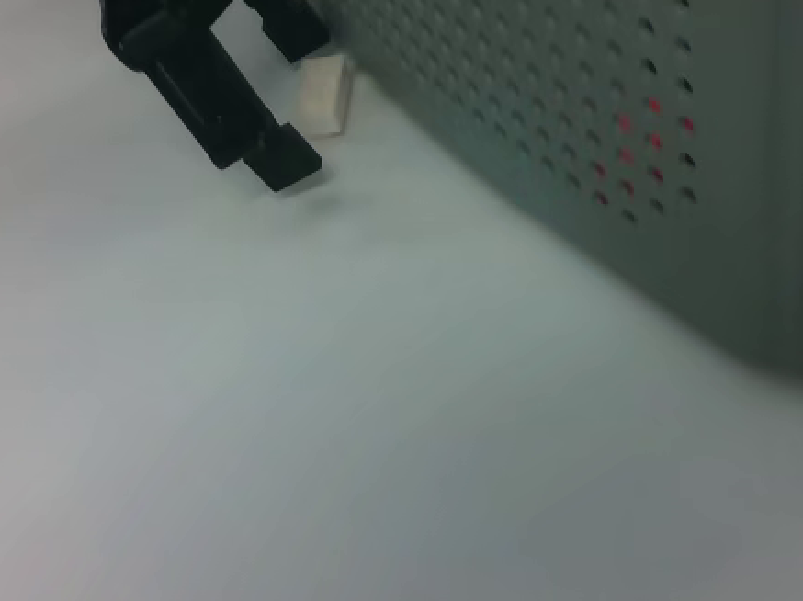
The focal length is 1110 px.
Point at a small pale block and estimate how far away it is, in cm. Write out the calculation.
Location: (327, 94)
Edge pixels: (298, 95), (351, 95)
Apparent size = 351 − 298 = 53 px
True size ≈ 1.9 cm
Depth = focal length × true size ÷ apparent size = 1110 × 1.9 ÷ 53 = 39.8 cm
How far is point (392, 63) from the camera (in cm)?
36.0
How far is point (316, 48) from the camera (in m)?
0.415
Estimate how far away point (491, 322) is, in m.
0.320
